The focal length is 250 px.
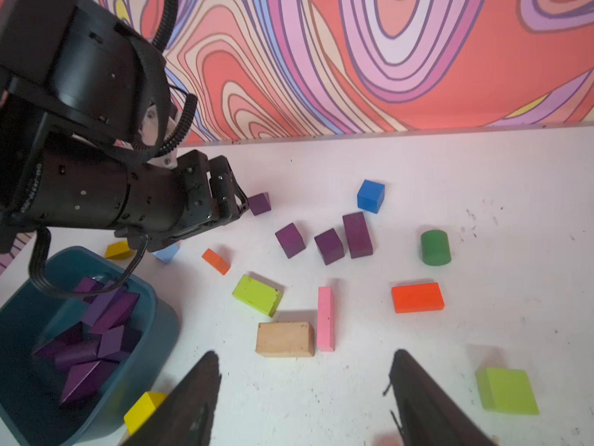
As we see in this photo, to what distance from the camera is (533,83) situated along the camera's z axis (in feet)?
1.19

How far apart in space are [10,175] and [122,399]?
242mm

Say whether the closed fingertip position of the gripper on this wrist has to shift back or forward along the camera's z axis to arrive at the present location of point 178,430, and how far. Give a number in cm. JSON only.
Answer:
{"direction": "back", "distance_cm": 2.9}

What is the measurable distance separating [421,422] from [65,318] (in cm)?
52.1

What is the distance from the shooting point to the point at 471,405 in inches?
8.99

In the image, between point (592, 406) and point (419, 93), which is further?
point (419, 93)

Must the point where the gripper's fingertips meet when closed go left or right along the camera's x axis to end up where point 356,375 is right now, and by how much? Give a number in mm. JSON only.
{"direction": "right", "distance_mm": 61}

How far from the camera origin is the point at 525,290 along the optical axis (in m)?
0.27

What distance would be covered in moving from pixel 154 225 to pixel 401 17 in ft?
1.33

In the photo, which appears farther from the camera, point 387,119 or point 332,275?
point 387,119

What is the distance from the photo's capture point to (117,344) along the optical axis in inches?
12.50

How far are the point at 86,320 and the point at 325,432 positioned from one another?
35.9 centimetres

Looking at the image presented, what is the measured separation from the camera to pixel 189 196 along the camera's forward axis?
0.24 metres

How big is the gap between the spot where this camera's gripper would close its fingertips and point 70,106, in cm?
17.8

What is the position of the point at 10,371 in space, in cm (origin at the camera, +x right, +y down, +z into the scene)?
(-36.1, 17.5, 32.5)

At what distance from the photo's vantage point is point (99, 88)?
14.7 centimetres

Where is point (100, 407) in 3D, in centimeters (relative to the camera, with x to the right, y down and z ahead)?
(-19.1, 16.8, 24.9)

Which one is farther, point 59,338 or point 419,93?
point 419,93

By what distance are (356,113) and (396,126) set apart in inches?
3.09

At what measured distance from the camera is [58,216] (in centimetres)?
15.7

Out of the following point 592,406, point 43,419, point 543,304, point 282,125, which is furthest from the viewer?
point 282,125

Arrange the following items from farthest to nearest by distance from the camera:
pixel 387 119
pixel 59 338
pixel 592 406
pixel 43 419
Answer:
pixel 387 119, pixel 59 338, pixel 43 419, pixel 592 406

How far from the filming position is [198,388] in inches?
3.07

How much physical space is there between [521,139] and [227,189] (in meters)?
0.44

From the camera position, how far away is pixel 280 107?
500 millimetres

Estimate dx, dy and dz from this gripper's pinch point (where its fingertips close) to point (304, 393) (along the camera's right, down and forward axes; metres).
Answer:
(0.006, 0.120, 0.172)

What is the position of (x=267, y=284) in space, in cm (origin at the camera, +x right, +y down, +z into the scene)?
(-4.0, 7.9, 34.9)
